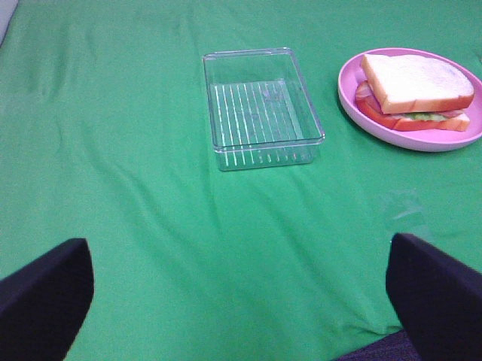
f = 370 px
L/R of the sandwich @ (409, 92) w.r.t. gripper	right
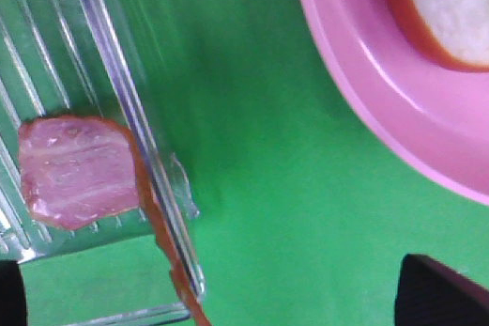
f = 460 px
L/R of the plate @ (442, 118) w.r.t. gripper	right
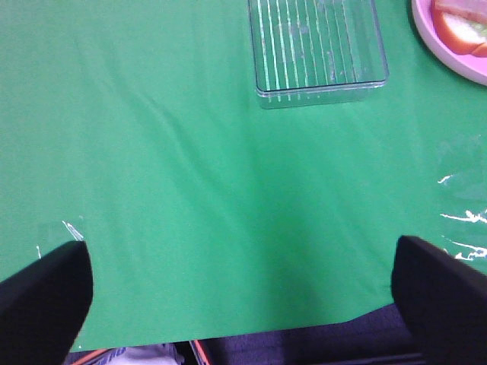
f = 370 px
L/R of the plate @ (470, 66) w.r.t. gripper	right
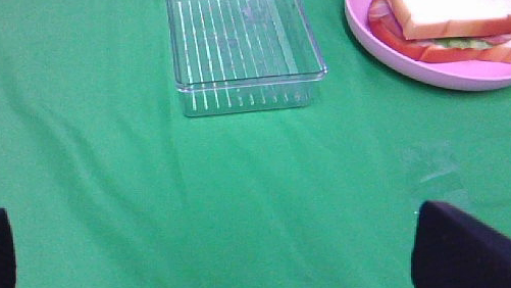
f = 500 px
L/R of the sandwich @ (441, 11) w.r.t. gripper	right
